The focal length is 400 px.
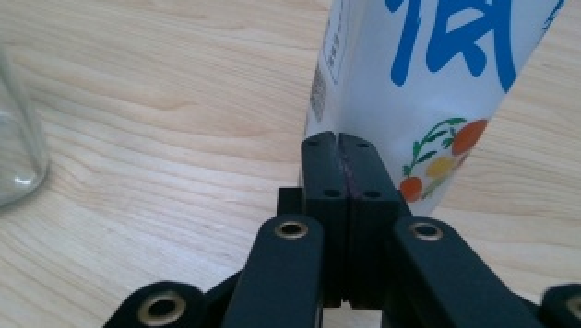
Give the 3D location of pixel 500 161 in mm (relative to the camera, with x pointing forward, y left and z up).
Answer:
(213, -114, 2)

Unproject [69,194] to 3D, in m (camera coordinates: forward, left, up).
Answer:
(0.182, 0.099, -0.014)

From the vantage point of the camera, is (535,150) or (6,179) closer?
(6,179)

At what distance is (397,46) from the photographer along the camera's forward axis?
89 millimetres

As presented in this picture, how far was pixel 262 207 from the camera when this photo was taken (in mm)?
183

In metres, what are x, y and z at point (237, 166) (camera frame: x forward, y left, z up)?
(0.199, 0.026, -0.001)

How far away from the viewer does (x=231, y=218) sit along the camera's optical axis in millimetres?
178

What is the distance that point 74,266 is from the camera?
0.158 meters

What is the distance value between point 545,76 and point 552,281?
6.83 inches

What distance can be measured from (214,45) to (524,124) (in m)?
0.207

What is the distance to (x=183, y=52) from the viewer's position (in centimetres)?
26.8

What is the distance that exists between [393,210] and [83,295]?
0.127 meters

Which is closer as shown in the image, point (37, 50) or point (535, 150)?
point (535, 150)

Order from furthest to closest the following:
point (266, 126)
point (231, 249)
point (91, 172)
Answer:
point (266, 126)
point (91, 172)
point (231, 249)

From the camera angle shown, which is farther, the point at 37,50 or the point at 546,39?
the point at 546,39

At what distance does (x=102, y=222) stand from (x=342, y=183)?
0.128 metres

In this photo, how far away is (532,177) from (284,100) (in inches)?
5.57

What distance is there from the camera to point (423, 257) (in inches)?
2.59

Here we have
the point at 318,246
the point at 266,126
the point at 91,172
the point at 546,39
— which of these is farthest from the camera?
the point at 546,39

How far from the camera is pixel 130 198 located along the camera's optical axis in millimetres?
182

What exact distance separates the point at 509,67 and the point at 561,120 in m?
0.196

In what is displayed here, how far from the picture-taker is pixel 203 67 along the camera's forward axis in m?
0.257

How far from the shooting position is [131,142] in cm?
20.7
